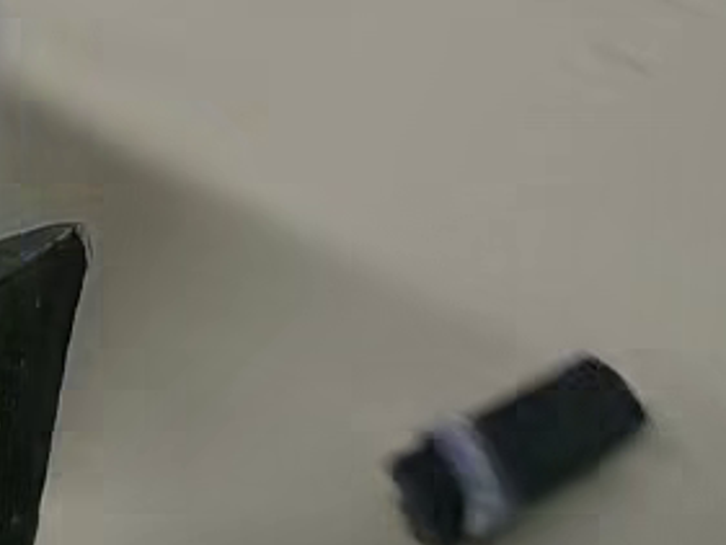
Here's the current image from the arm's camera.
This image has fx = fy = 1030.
<question>Work out how long the small dark cap at pixel (518, 445) is. Give it in cm. Roughly is fine. Answer in JSON.</question>
<answer>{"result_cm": 4}</answer>
<question>3 cm of clearance, enough for the small dark cap at pixel (518, 445)? Answer in JSON.</question>
<answer>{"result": true}</answer>
